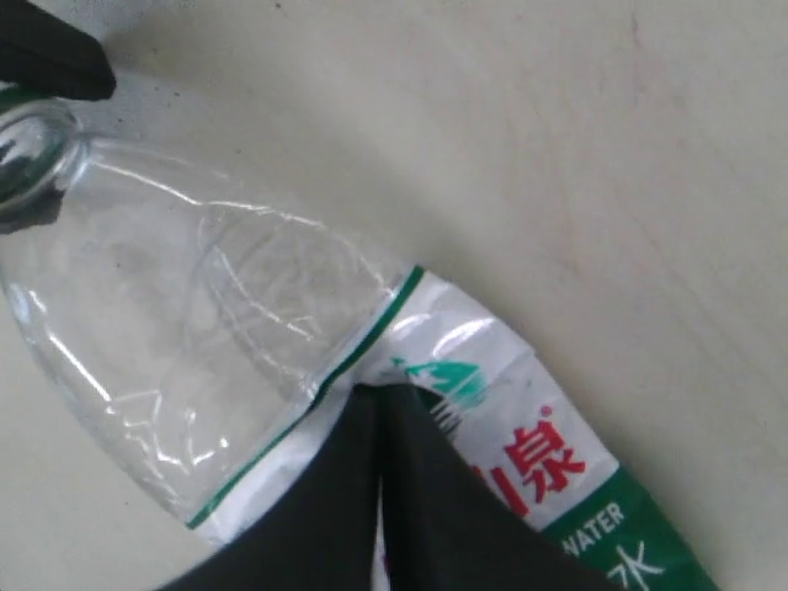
From the wrist camera, does the white-and-green label bearing red characters at pixel (548, 457) show up left or right of the gripper? -> right
